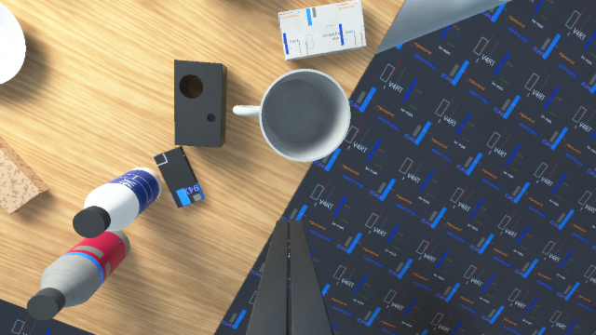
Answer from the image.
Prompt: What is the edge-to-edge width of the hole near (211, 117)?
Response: 1.0 cm

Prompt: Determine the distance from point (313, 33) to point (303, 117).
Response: 11.0 cm

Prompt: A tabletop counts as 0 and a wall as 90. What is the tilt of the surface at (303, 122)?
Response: 0 deg

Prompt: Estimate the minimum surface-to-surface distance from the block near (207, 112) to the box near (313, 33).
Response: 7.9 cm

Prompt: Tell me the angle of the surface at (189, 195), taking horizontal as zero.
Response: 0 deg

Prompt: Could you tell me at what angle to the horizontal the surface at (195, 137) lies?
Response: 0 deg

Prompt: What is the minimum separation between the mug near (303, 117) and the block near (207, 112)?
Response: 1.8 cm

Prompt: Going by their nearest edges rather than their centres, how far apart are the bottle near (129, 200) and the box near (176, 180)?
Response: 0.8 cm

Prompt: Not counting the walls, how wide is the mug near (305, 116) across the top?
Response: 9.3 cm

